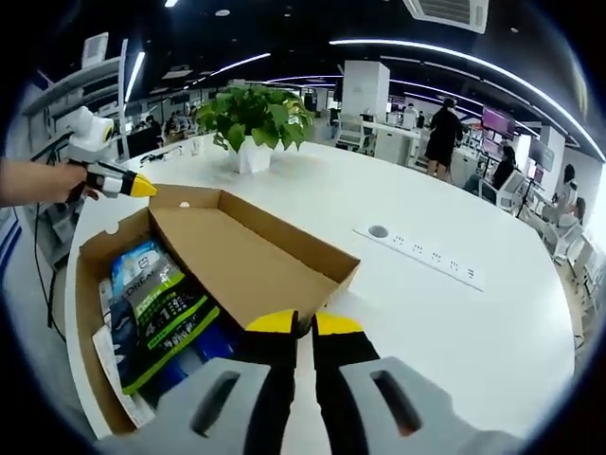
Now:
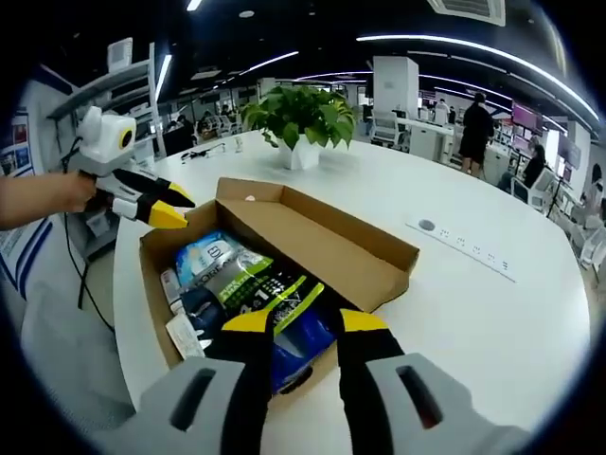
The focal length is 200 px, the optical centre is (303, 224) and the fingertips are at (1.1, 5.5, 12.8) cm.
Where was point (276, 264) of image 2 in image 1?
[185, 281]
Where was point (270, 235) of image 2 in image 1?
[185, 247]
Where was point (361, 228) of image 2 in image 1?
[294, 237]
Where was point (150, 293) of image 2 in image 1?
[80, 304]
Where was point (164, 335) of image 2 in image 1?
[90, 347]
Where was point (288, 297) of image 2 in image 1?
[186, 320]
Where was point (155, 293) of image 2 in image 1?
[88, 304]
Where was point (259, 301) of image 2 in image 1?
[162, 320]
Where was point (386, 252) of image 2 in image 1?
[321, 263]
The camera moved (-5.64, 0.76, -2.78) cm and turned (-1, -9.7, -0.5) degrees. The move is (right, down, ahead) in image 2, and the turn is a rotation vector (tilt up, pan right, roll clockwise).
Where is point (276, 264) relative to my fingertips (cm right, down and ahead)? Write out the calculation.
Same point in image 1: (185, 281)
Lens distortion: too large to triangulate
Depth ~ 21.4 cm
Right of the camera ~ -2.9 cm
Down from the camera ~ 4.5 cm
Offset = (right, down, depth) - fingertips = (-2.9, 4.5, 21.4) - (1.1, 5.5, 12.8) = (-4.0, -1.0, 8.6) cm
Between the fingers? no
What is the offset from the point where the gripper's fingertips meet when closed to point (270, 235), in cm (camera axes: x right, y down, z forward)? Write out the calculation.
Same point in image 1: (185, 247)
Lens distortion: too large to triangulate
Depth ~ 23.9 cm
Right of the camera = (x - centre x) * depth / focal length = (270 - 303) * 23.9 / 200 = -3.9 cm
Down from the camera = (y - centre y) * depth / focal length = (235 - 224) * 23.9 / 200 = 1.3 cm
Offset = (right, down, depth) - fingertips = (-3.9, 1.3, 23.9) - (1.1, 5.5, 12.8) = (-5.0, -4.2, 11.1) cm
Between the fingers? no
